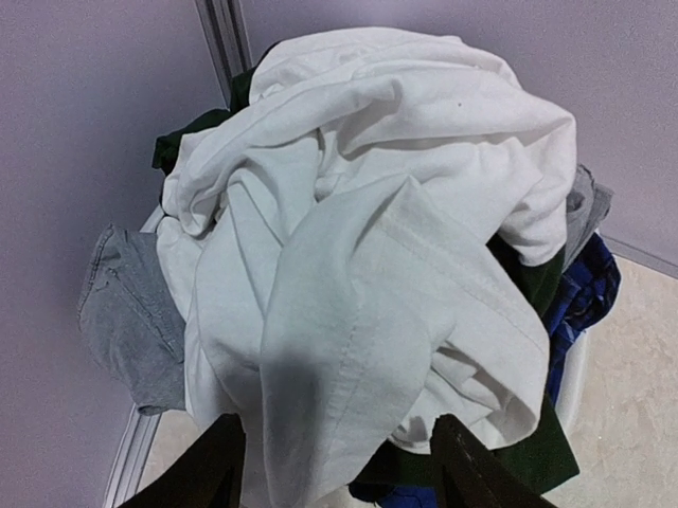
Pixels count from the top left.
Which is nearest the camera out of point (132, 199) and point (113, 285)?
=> point (113, 285)
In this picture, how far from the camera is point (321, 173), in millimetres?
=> ~151 mm
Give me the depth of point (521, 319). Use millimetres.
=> ~112 mm
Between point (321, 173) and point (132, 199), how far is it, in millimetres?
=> ~231 mm
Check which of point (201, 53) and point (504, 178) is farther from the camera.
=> point (201, 53)
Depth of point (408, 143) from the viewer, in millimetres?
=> ~144 mm
